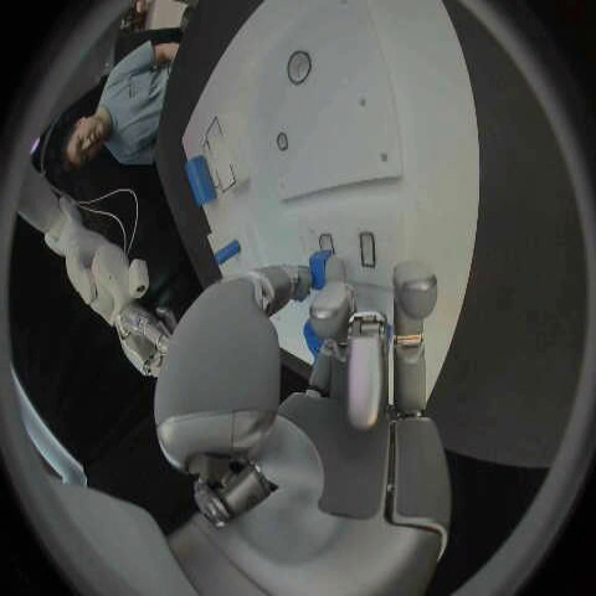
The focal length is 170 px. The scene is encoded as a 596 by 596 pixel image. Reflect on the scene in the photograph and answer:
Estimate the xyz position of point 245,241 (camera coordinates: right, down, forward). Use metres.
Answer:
(-0.074, -0.061, 0.217)

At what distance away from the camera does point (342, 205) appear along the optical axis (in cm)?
11.8

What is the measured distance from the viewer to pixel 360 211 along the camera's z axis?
0.111 meters

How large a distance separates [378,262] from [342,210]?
0.041m

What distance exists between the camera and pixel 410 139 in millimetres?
70

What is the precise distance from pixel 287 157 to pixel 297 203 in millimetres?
33

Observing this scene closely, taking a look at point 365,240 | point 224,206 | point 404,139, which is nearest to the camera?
point 404,139

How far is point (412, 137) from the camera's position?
0.069m

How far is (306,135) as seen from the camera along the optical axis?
0.103m

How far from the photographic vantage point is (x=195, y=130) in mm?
175

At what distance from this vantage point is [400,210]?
0.310 ft

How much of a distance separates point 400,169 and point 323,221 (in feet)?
0.223

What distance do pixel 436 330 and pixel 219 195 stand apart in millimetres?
282

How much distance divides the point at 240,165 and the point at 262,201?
0.040 meters

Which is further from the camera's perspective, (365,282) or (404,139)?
(365,282)

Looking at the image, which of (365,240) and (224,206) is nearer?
(365,240)

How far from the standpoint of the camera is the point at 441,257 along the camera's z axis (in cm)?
9.0

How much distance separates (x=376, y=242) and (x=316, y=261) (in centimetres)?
4.8

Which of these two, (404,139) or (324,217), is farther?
(324,217)

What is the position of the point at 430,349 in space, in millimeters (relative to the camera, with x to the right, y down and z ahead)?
(118, 37, 126)

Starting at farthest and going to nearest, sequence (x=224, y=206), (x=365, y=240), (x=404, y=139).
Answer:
(x=224, y=206), (x=365, y=240), (x=404, y=139)

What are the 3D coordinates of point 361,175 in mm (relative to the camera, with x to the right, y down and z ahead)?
(40, -63, 95)

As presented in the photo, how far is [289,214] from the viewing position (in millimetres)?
152
